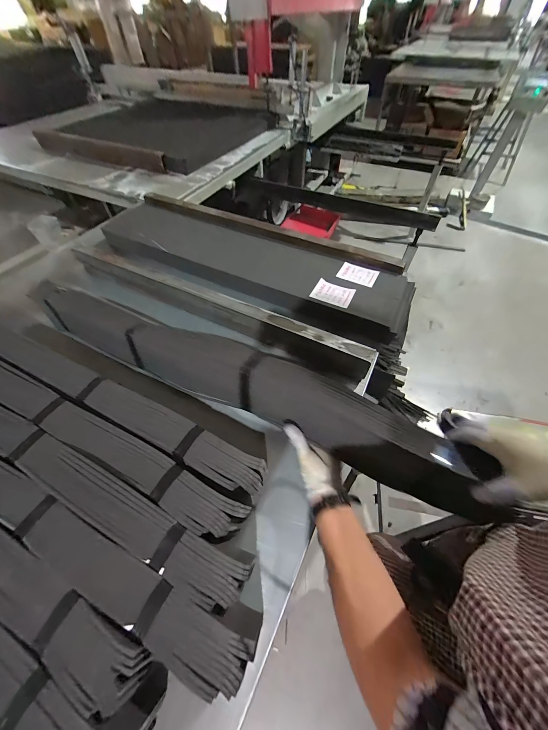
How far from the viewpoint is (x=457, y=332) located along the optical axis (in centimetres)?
200.9

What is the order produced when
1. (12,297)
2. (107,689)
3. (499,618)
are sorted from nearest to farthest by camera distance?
(499,618)
(107,689)
(12,297)

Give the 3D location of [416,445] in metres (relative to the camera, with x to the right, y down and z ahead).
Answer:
(0.204, 0.116, 0.382)

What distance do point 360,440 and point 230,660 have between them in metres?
0.294

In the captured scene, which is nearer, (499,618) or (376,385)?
(499,618)

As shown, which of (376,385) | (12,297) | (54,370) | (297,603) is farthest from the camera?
(376,385)

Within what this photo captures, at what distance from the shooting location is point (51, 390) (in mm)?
495

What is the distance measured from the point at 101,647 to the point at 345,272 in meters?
0.861

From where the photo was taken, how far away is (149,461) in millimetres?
415

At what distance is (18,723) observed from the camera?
0.863 feet

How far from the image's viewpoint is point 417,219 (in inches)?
53.03

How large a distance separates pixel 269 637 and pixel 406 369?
5.032ft

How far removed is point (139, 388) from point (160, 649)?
0.452 metres

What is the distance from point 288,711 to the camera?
35.68 inches

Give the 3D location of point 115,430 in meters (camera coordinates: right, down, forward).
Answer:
(-0.267, 0.111, 0.448)

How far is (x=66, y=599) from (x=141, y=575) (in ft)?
0.287

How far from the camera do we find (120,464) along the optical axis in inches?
16.25

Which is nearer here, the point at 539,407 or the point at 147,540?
the point at 147,540

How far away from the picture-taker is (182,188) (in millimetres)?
1320

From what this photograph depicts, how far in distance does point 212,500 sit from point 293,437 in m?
0.150

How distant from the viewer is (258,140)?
1.560 meters

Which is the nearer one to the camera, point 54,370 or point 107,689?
point 107,689

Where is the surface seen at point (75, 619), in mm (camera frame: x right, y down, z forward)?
(-232, 298, 311)
